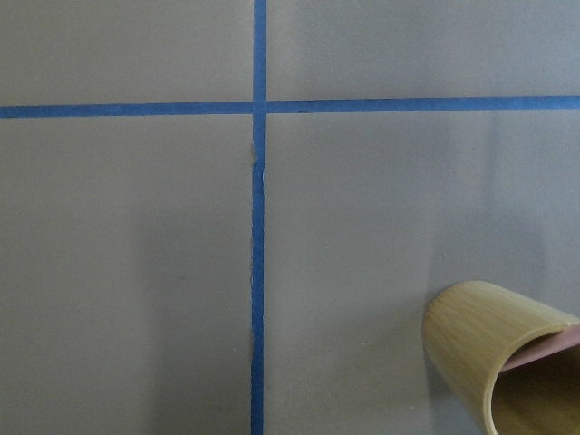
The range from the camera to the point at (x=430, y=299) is 329 mm.
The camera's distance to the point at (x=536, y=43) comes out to 324 mm.
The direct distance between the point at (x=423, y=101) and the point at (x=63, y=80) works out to 294 mm.
